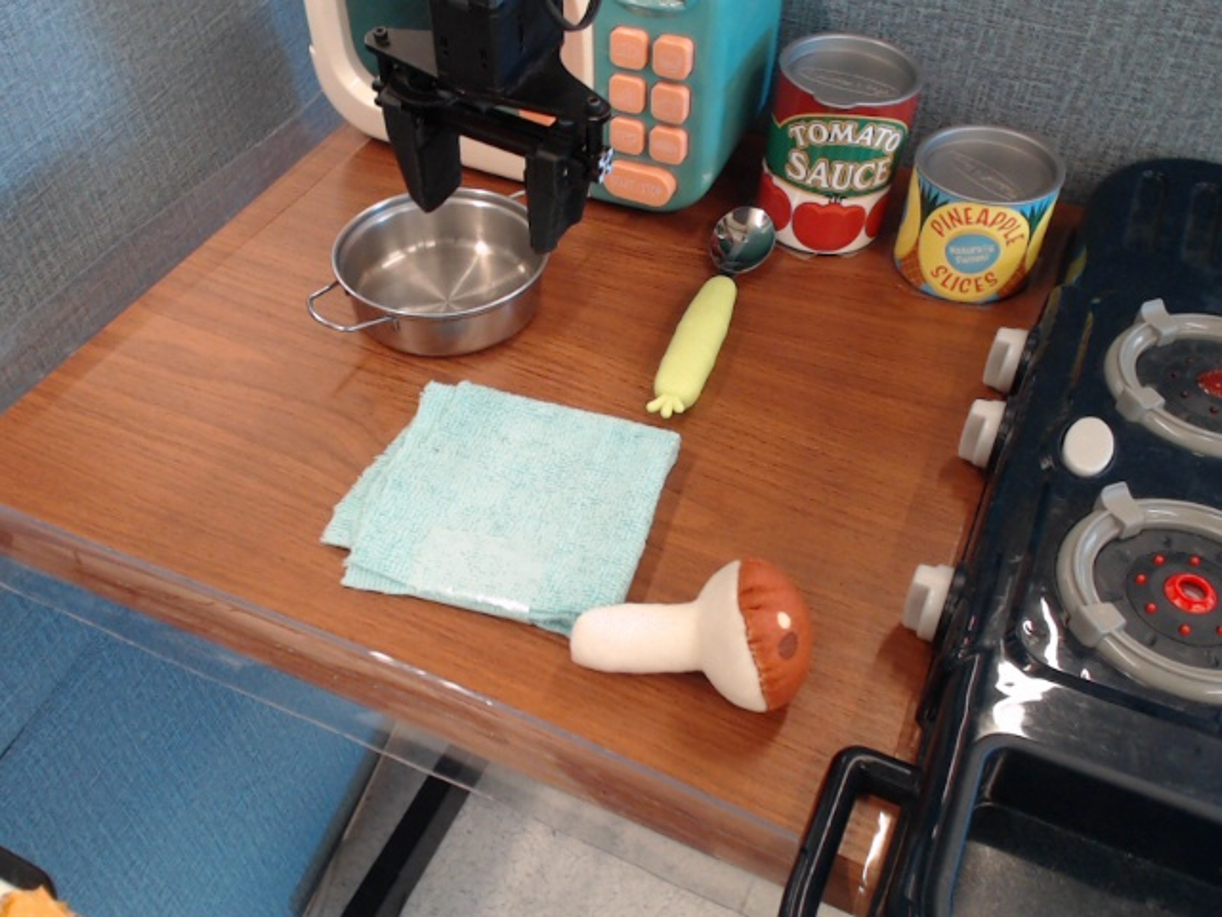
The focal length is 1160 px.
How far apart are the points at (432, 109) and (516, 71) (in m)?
0.05
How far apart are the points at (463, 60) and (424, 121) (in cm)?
4.5
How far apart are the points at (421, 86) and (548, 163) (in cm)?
6.7
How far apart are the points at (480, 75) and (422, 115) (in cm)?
4.5
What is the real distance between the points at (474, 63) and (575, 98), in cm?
3.8
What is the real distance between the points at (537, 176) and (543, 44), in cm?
4.8
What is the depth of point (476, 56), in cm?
40.8
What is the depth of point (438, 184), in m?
0.48
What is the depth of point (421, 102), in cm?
44.5
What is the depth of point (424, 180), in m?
0.47
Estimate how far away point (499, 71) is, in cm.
40.9
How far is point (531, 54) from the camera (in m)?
0.42
